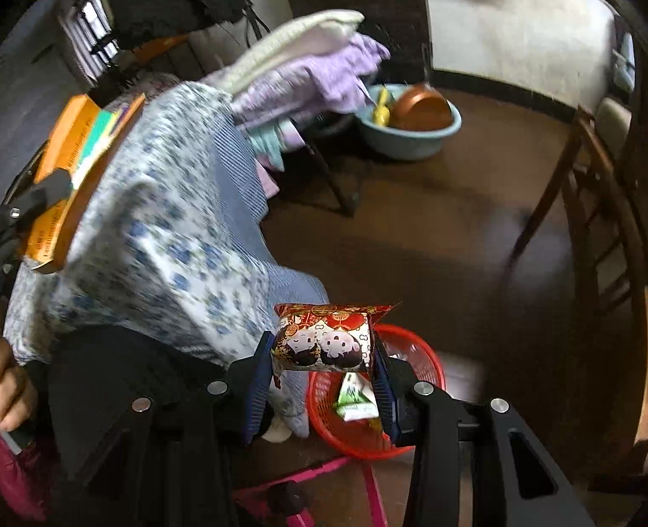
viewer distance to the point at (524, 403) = 0.396 meters
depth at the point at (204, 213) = 0.261 meters
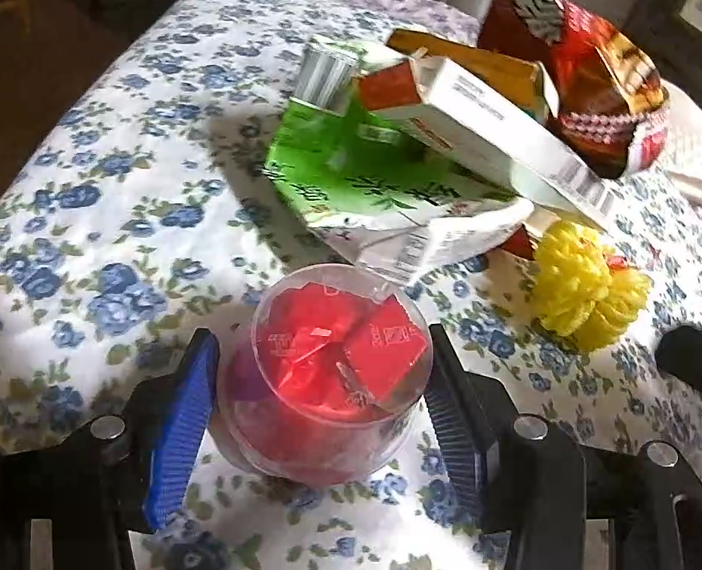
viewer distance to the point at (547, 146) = 0.146 meters
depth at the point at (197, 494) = 0.109 meters
